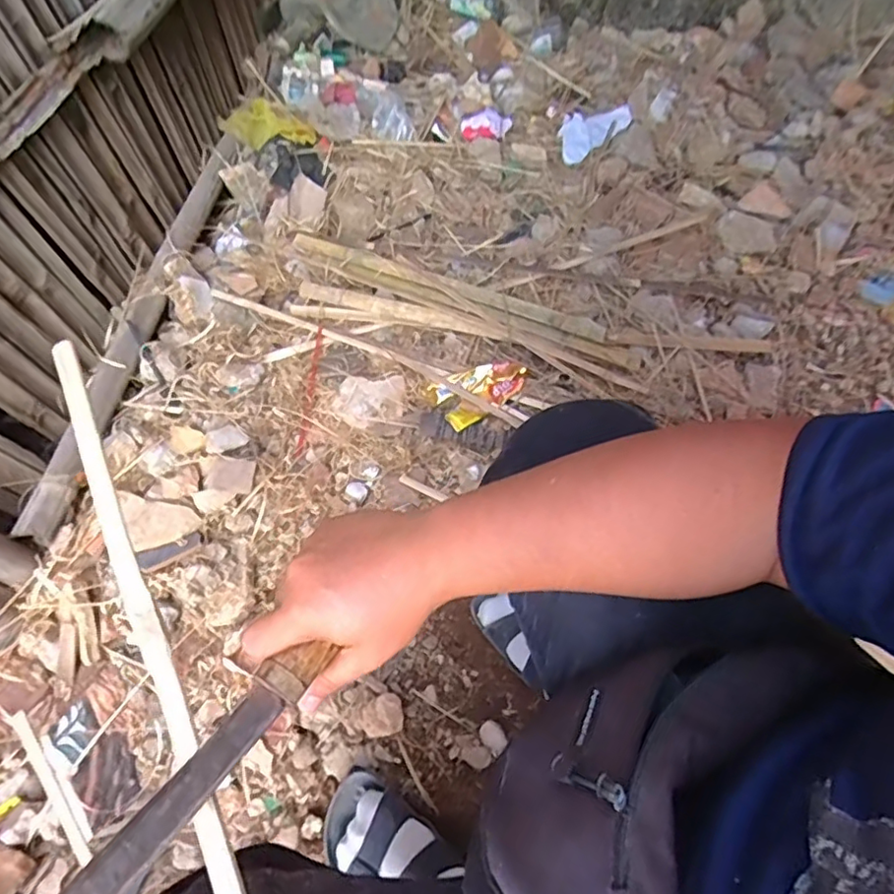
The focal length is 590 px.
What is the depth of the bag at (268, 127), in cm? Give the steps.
Opposite edges: (244, 102), (313, 146)
True size ≈ 16.4 cm
Size in pixels = √((313 - 244)² + (146 - 102)²) = 82 px
Depth = focal length × true size / size in pixels = 590 × 16.4 / 82 = 118.0 cm
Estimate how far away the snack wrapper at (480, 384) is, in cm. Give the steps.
Opposite edges: (443, 417), (527, 368)
True size ≈ 14.8 cm
Size in pixels = √((527 - 443)² + (417 - 368)²) = 97 px
Depth = focal length × true size / size in pixels = 590 × 14.8 / 97 = 90.0 cm
